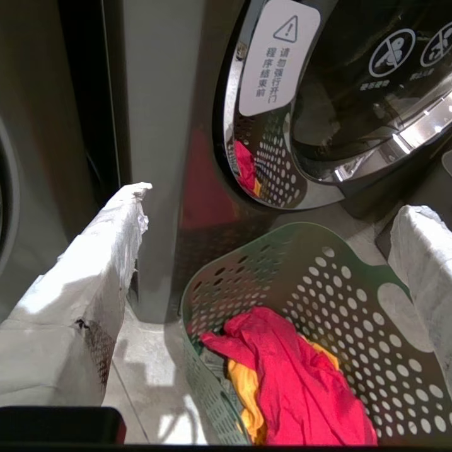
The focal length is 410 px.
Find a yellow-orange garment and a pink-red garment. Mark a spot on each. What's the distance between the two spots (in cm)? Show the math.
Yellow-orange garment: pixel (241, 374), depth ≈ 63.3 cm
Pink-red garment: pixel (311, 408), depth ≈ 59.9 cm
Difference in the image plane ≈ 10.9 cm
Depth difference = 63.3 − 59.9 = 3.4 cm
Straight-line distance = √(difference in the image plane² + depth difference²) = √(10.9² + 3.4²) = 11.4 cm
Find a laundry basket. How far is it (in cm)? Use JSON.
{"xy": [295, 273], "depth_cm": 68.5}
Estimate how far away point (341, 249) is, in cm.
57.8
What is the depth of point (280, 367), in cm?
62.7
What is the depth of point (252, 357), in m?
0.64
